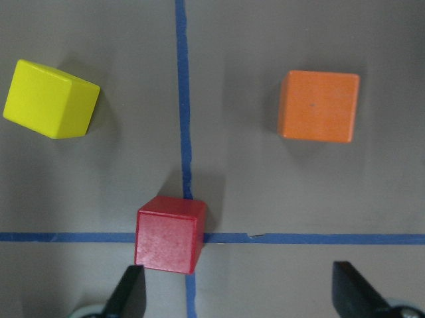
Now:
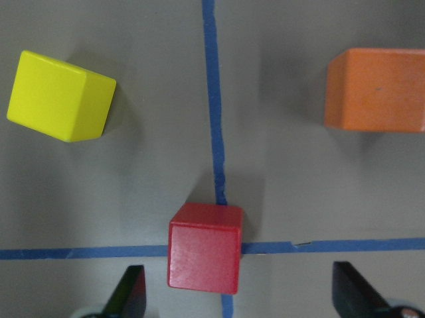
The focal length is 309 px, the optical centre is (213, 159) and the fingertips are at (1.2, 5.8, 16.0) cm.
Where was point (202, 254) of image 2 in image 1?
[165, 239]
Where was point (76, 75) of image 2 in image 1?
[63, 82]
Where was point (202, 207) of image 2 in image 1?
[170, 200]
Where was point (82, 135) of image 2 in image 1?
[67, 133]
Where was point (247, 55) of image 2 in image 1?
[213, 70]
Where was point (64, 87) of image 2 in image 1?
[53, 92]
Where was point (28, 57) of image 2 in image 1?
[22, 65]
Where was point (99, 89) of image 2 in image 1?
[83, 94]
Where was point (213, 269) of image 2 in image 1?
[173, 252]
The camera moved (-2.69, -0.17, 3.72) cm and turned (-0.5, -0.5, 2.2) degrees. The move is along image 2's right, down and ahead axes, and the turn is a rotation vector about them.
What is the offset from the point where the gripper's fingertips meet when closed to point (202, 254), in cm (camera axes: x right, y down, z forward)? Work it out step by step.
Same point in image 1: (165, 239)
Lens distortion: small
Corrected for the turn = (165, 239) rotated by (0.5, 0.5, -2.2) degrees = (171, 238)
Shift in x = 171 - 202 = -31 px
Pixels from centre = 171 - 213 = -42 px
Depth = (focal length * move right - pixels from centre * move ahead) / shift = (309 * (-2.69) - (-42) * 3.72) / (-31) = (-831.21 - (-156.24)) / (-31) = -674.97 / (-31) = 21.8 cm
Right of the camera = (x - centre x) * depth / focal length = (202 - 213) * 21.8 / 309 = -0.8 cm
Down from the camera = (y - centre y) * depth / focal length = (254 - 159) * 21.8 / 309 = 6.7 cm
From the fingertips = (right, down, depth) - fingertips = (-0.8, 6.7, 21.8) - (1.2, 5.8, 16.0) = (-2.0, 0.9, 5.8) cm
If I closed now, would that point be between the fingertips? no
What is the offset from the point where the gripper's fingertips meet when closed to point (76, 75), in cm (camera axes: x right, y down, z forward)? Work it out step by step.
Same point in image 1: (63, 82)
Lens distortion: small
Corrected for the turn = (63, 82) rotated by (0.5, 0.5, -2.2) degrees = (63, 85)
Shift in x = 63 - 76 = -13 px
Pixels from centre = 63 - 213 = -150 px
Depth = (focal length * move right - pixels from centre * move ahead) / shift = (309 * (-2.69) - (-150) * 3.72) / (-13) = (-831.21 - (-558)) / (-13) = -273.21 / (-13) = 21.0 cm
Right of the camera = (x - centre x) * depth / focal length = (76 - 213) * 21.0 / 309 = -9.3 cm
Down from the camera = (y - centre y) * depth / focal length = (75 - 159) * 21.0 / 309 = -5.7 cm
From the fingertips = (right, down, depth) - fingertips = (-9.3, -5.7, 21.0) - (1.2, 5.8, 16.0) = (-10.5, -11.5, 5.0) cm
If I closed now, would that point be between the fingertips? no
